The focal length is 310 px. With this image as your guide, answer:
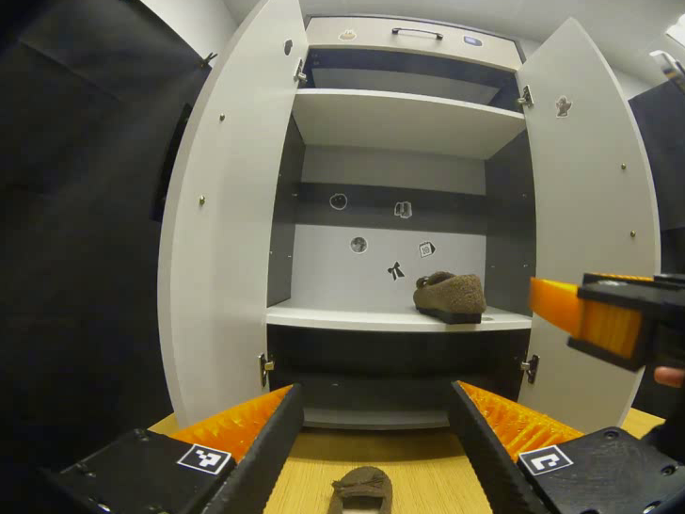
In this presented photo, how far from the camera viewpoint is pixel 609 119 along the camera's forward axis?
0.227 metres

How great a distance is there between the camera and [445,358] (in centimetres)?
66.7

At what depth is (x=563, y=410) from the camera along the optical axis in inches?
11.27

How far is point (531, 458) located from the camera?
0.056 meters

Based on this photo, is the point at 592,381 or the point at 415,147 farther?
the point at 415,147

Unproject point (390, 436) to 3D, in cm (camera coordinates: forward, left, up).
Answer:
(52.1, -8.6, -42.7)

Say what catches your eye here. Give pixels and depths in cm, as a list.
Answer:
- brown fuzzy shoe (452,294): 40.9 cm

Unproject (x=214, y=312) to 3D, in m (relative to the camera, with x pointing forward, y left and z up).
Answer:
(0.292, 0.137, -0.064)

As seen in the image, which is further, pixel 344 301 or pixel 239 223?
pixel 344 301

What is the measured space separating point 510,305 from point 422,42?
689mm

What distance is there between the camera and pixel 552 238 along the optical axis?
1.276 feet

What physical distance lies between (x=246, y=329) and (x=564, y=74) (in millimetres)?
660

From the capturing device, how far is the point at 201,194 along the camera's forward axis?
0.832ft

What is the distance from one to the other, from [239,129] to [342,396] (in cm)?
52.3

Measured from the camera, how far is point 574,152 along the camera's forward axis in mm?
320

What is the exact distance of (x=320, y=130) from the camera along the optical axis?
0.663 m

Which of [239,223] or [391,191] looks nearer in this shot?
[239,223]

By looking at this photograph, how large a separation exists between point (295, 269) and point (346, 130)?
41.2cm
